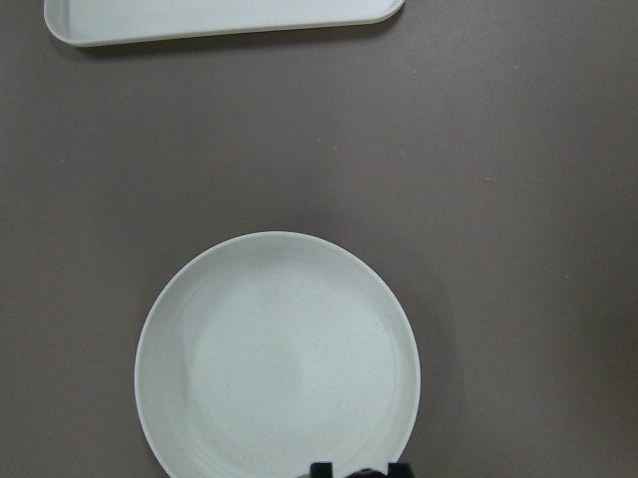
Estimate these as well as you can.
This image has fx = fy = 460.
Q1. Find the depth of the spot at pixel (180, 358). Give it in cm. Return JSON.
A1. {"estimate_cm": 34}

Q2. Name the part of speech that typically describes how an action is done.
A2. An adverb

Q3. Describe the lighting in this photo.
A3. The lighting is soft and rather dim, with faint shadows.

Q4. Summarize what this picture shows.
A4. A round white plate and part of a white tray rest on a plain grayish-brown surface, with dark gripper parts at the bottom edge.

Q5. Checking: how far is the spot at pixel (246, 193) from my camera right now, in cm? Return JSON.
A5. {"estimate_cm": 37}

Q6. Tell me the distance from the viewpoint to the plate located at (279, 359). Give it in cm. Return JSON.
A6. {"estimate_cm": 34}

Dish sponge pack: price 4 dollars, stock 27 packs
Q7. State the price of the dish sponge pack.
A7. The dish sponge pack costs 4 dollars.

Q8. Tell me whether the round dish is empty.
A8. Yes, it's empty.

